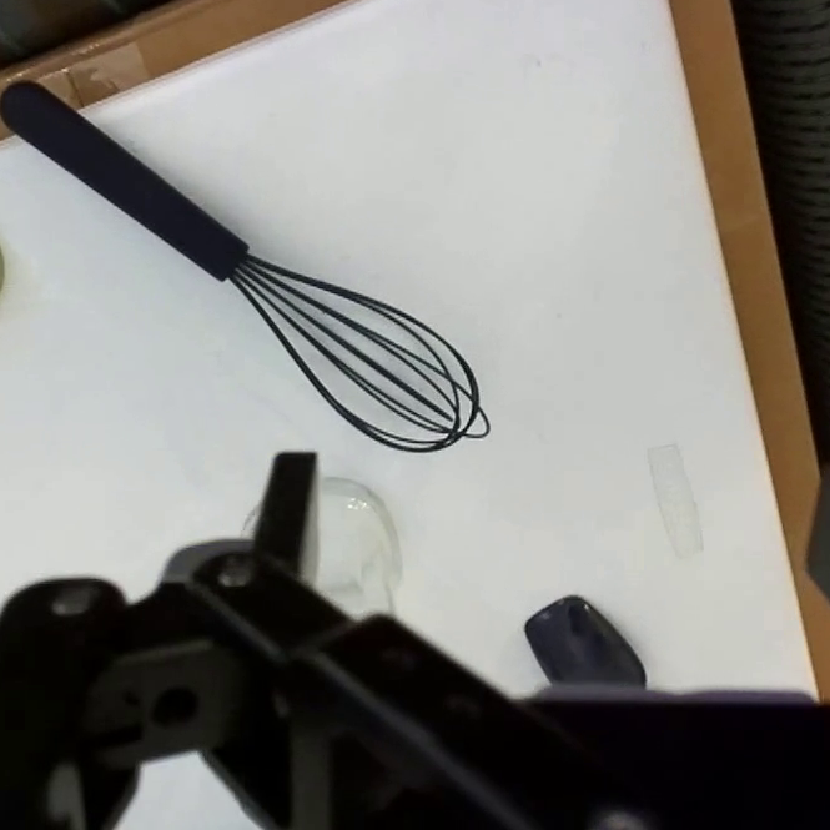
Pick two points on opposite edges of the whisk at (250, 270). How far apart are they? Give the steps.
Physical span ≈ 27.2 cm
Edge pixels: (7, 88), (472, 437)
Span in pixels = √((472 - 7)² + (437 - 88)²) = 581 px
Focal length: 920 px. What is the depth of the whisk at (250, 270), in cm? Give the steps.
Depth = focal length · physical span / span in pixels = 920 · 27.2 / 581 = 43.1 cm
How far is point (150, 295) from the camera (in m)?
0.448
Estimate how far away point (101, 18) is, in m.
0.461
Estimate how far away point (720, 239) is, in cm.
47.9
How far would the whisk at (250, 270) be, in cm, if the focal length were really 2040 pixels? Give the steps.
Depth = focal length · physical span / span in pixels = 2040 · 27.2 / 581 = 95.5 cm
